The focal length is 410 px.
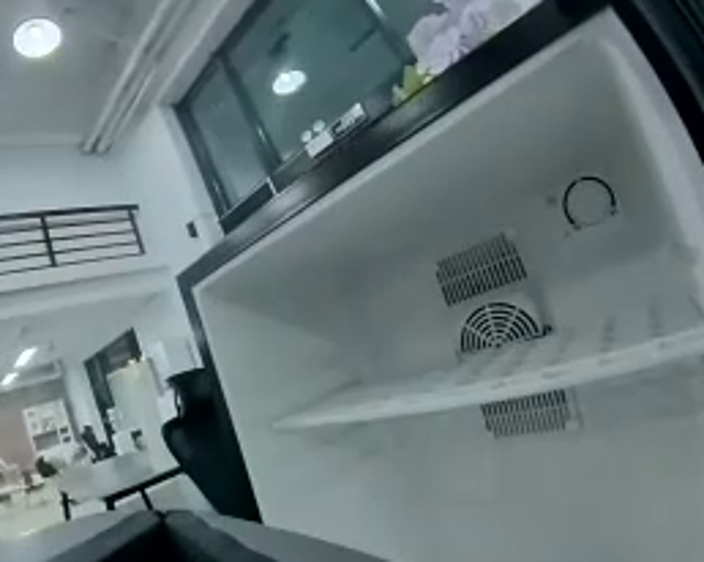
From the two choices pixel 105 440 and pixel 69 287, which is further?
pixel 105 440

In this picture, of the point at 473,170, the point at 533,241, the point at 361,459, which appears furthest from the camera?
the point at 361,459

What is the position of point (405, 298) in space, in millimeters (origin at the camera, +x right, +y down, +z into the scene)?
(60, 20, 497)

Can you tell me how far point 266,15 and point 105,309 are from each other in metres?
3.834

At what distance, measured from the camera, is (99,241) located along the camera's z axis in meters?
4.283

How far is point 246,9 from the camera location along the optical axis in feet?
12.745

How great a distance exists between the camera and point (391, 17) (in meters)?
3.314

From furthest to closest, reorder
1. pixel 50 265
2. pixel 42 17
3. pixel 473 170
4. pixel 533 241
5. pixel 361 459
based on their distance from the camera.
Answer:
pixel 50 265 > pixel 42 17 > pixel 361 459 > pixel 533 241 > pixel 473 170

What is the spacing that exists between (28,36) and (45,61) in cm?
54.7

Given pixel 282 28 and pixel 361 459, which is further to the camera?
pixel 282 28

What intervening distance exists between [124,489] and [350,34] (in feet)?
12.649

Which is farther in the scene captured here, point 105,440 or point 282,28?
point 105,440

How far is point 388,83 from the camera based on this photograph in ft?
11.249

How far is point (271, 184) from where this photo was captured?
4035mm

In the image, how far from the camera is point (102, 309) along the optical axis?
4.297 m

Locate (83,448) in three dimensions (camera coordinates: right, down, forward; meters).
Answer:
(-3.464, 2.340, 4.426)

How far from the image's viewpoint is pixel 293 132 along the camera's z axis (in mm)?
3941

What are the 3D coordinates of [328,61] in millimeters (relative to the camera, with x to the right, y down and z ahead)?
(-92, -1970, 3653)

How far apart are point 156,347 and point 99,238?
5.173 ft

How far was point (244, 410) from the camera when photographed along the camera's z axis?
1.263ft

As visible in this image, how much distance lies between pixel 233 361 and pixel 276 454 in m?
0.107

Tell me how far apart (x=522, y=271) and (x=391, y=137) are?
9.14 inches

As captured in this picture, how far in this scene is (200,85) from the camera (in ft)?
14.505
